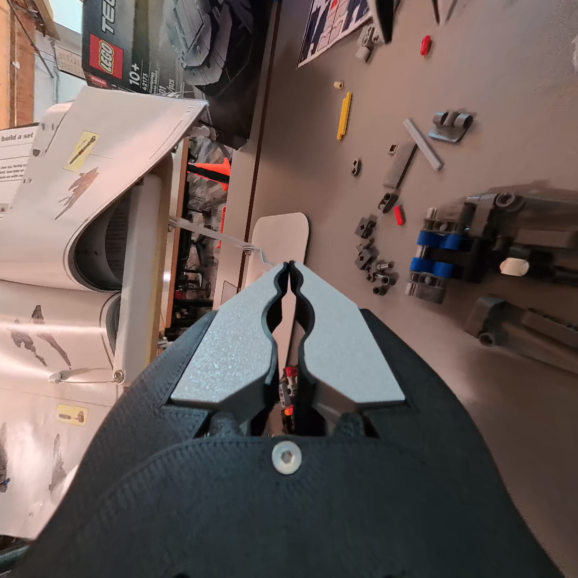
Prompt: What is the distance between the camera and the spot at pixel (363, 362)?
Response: 7.4 cm

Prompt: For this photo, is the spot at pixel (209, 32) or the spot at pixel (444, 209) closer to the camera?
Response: the spot at pixel (444, 209)

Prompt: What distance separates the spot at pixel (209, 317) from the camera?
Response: 9.2 cm

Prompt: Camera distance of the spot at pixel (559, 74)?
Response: 12.1 cm

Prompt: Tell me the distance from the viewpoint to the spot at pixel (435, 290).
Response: 14.5 cm

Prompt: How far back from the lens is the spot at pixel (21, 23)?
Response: 441.4 cm

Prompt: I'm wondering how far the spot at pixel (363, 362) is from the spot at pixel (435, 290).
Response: 9.8 cm

